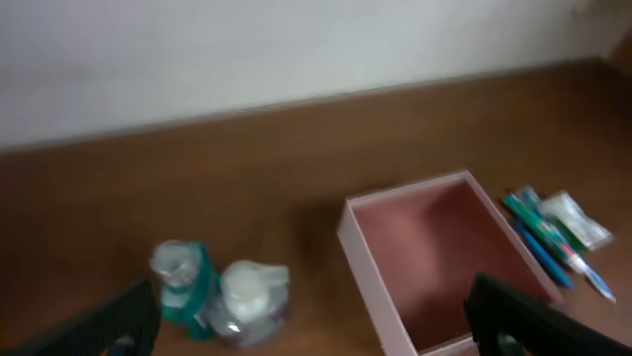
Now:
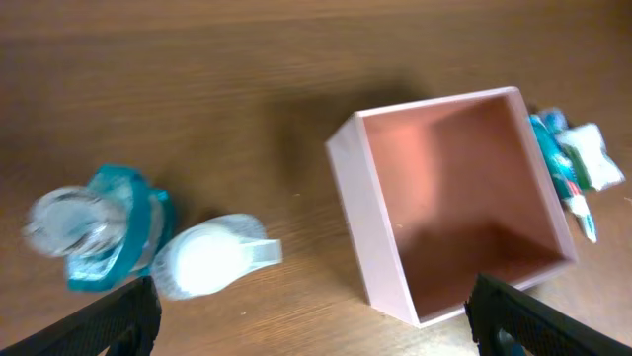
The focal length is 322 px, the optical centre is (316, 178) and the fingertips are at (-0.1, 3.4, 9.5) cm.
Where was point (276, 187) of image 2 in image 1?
[301, 274]
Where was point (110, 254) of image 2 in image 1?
[186, 288]
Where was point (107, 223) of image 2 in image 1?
[189, 261]
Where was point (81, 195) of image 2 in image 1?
[178, 243]
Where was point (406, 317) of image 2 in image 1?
[410, 355]
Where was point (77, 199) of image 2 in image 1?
[177, 245]
